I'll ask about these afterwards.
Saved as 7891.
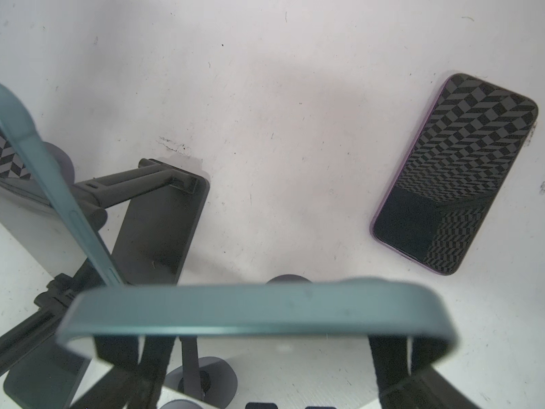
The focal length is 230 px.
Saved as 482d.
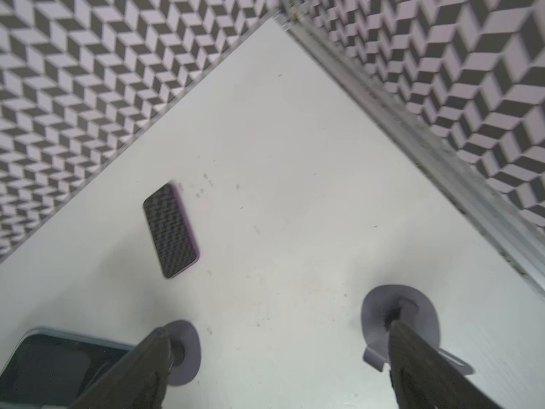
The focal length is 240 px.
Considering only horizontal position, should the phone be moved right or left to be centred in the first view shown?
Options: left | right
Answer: left
